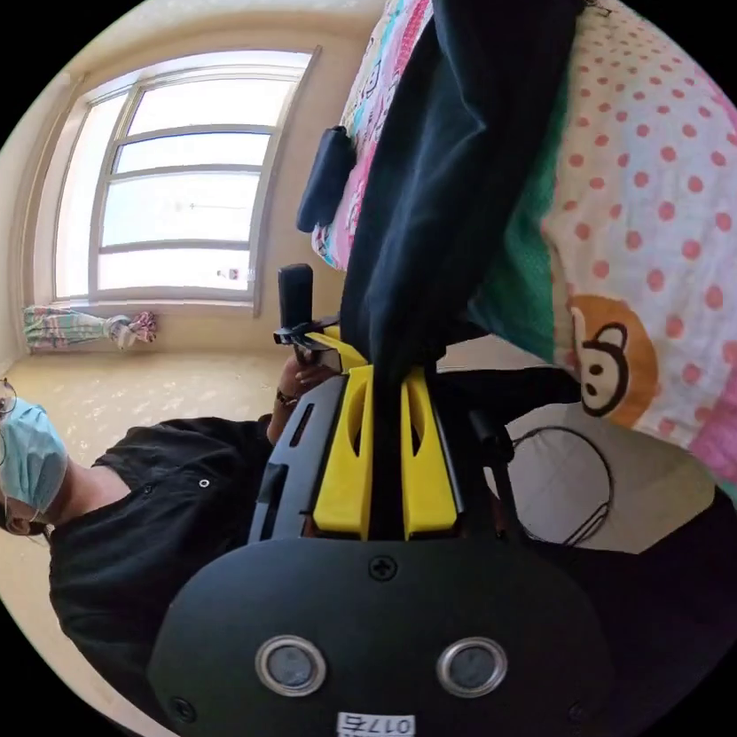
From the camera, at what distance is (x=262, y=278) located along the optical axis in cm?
145.5

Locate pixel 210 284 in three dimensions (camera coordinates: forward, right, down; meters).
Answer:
(1.459, -1.085, -0.579)

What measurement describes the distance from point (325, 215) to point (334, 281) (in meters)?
0.942

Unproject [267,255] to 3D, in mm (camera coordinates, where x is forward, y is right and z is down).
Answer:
(1400, -637, -704)

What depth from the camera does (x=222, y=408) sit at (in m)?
1.047

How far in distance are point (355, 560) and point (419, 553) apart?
0.015m

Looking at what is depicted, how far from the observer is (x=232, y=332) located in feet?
5.048

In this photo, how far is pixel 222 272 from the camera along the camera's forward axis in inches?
57.19

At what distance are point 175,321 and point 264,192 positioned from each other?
1.000 metres

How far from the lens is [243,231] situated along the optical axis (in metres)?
1.404

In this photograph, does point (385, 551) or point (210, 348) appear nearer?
point (385, 551)

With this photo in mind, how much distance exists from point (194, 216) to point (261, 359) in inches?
43.54

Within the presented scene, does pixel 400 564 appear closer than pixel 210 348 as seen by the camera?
Yes

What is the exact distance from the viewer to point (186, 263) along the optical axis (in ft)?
4.458

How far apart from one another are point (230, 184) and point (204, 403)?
4.576 feet

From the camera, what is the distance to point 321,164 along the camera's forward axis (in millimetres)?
555

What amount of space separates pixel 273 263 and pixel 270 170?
59.0 centimetres

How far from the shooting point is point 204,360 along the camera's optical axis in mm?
1405

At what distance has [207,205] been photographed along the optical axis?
124.9 centimetres

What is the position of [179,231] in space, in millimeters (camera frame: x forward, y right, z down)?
(1260, -1292, -929)
